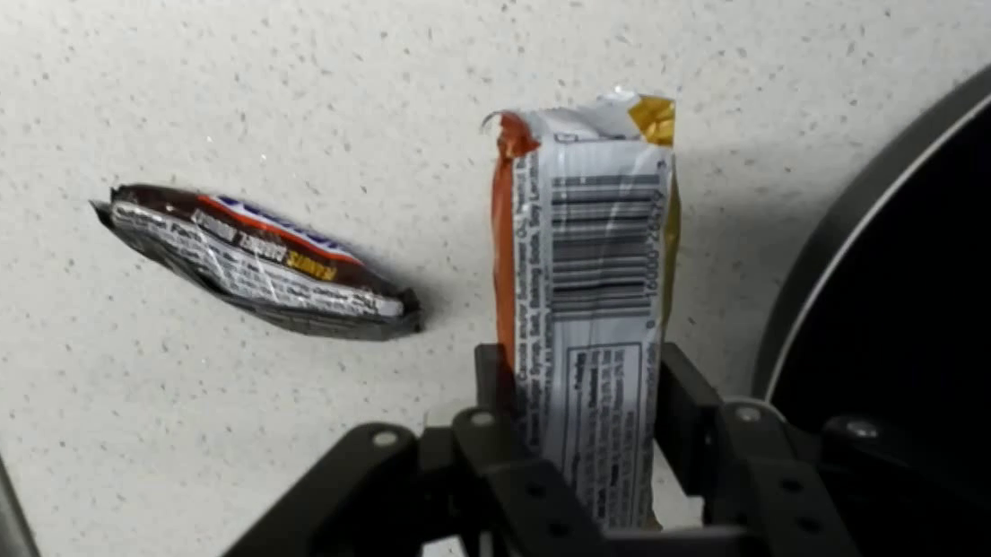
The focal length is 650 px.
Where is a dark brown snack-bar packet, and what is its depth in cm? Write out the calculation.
Pixel: (267, 263)
Edges: (111, 191), (411, 332)
Span in the image = √((411 - 111)² + (332 - 191)²) = 331 px
Physical span ≈ 12.1 cm
Distance from the camera = focal length · physical span / span in the image = 650 · 12.1 / 331 = 23.8 cm
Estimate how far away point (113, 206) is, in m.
0.24
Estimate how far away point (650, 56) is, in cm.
21.9
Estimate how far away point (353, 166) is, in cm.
24.7
